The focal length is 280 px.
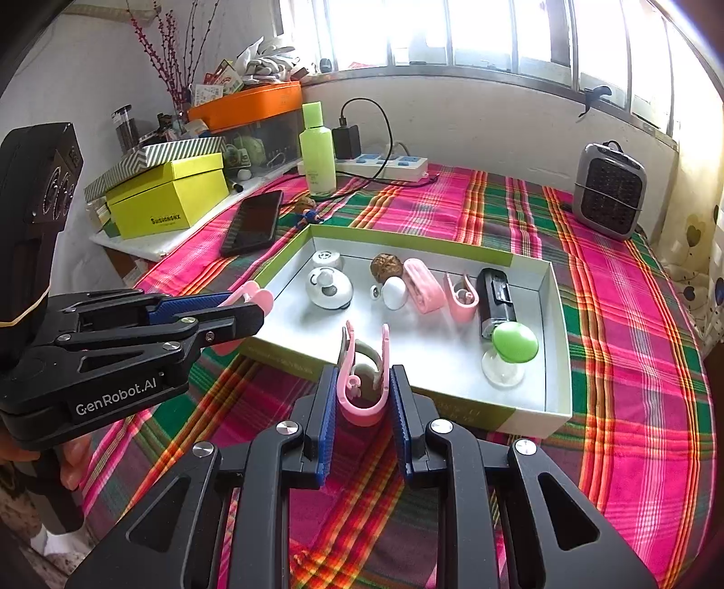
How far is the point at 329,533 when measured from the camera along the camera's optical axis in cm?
11.5

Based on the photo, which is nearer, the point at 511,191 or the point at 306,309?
the point at 306,309

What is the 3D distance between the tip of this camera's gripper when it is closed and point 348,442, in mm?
55

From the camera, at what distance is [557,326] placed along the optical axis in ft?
0.541

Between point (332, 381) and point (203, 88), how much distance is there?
2.337ft

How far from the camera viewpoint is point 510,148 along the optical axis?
466 mm

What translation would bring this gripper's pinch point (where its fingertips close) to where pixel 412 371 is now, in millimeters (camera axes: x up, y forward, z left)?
(-10, 57, -35)

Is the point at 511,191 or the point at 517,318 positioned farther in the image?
the point at 511,191

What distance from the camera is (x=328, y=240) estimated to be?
0.282 meters

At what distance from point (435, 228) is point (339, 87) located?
1.644 feet

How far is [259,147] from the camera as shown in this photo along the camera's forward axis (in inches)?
20.88

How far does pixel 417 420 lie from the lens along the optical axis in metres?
0.081

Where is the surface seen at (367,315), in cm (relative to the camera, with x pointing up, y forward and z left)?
(-0.9, 22.7, -0.6)

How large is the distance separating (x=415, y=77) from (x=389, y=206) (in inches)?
14.87

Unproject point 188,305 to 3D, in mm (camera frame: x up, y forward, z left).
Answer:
(-1, 139, 99)

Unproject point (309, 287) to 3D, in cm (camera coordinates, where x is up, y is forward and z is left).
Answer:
(1.4, 22.8, 4.1)

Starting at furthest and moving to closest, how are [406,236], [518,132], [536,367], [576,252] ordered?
[518,132]
[576,252]
[406,236]
[536,367]

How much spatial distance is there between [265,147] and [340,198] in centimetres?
30.9

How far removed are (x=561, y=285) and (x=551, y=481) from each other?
24.6 cm

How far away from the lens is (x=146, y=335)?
0.085 meters

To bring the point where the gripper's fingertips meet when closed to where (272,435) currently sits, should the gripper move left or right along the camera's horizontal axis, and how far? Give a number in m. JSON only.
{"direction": "left", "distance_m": 0.027}

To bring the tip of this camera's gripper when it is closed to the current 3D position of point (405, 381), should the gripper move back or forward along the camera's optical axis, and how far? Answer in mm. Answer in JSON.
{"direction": "back", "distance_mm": 25}

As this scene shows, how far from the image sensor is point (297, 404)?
92 millimetres

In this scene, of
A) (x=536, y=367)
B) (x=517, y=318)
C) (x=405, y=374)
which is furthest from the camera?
(x=517, y=318)

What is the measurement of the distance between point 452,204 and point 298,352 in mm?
312

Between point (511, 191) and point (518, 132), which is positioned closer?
point (511, 191)

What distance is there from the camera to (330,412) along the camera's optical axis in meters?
0.088
